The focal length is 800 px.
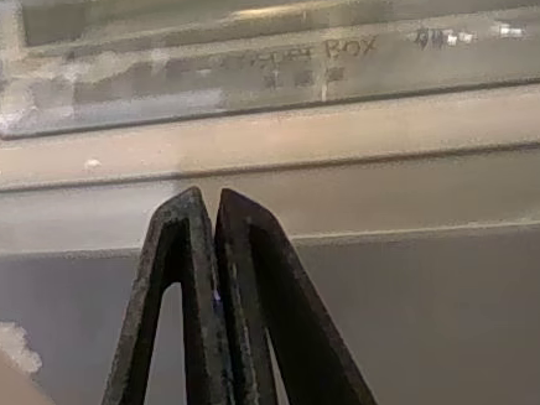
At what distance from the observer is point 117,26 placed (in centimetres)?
51.0

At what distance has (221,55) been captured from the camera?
52.5 cm

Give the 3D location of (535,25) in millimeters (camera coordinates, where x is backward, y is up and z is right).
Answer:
(-502, 103, 151)

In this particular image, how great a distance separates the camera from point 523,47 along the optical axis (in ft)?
1.666

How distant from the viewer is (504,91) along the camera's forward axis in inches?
20.89

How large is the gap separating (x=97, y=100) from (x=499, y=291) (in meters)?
0.300

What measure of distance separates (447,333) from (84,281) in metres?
0.268

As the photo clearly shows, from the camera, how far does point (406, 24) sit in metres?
0.504

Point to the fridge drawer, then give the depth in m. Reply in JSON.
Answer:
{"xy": [341, 58], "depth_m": 0.522}

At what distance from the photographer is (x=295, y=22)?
1.662 feet

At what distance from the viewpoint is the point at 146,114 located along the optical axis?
0.563 metres

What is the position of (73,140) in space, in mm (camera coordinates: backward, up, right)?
(-582, 46, -146)

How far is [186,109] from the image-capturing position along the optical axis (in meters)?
0.557
